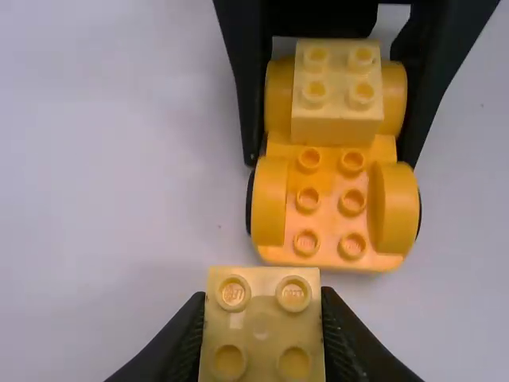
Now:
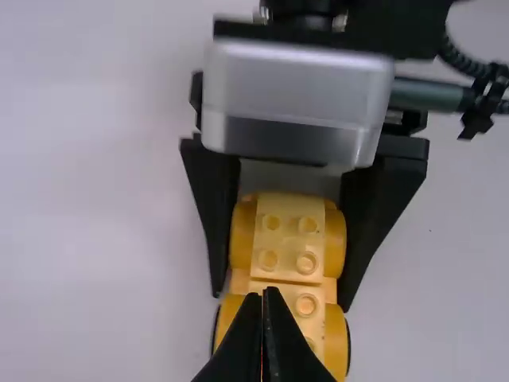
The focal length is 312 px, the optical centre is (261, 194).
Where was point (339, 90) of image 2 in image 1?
out of view
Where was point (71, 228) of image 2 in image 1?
[66, 99]
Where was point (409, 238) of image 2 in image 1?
[458, 110]
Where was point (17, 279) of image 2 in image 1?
[1, 149]
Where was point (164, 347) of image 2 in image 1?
[176, 216]
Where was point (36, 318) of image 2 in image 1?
[24, 188]
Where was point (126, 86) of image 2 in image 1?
out of view
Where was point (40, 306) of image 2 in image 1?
[28, 176]
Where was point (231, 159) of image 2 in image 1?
moved
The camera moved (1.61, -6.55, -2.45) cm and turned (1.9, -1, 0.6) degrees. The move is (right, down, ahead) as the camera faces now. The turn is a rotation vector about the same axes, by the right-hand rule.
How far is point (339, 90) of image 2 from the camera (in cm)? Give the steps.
Match in image 1: out of view, so can't triangulate
Estimated depth ≈ 7.1 cm
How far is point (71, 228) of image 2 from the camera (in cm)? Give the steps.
Match in image 1: (66, 99)
Lens distortion: small
With the camera's turn undone = (66, 99) rotated by (-1.9, 1, -0.6) degrees = (74, 113)
Disparity in y = 113 - 228 = -115 px
Pixels from centre = 113 - 194 = -81 px
Depth = (focal length * move down - pixels from centre * move ahead) / disparity = (312 * (-6.55) - (-81) * (-2.45)) / (-115) = (-2043.6 - 198.45) / (-115) = -2242.05 / (-115) = 19.5 cm
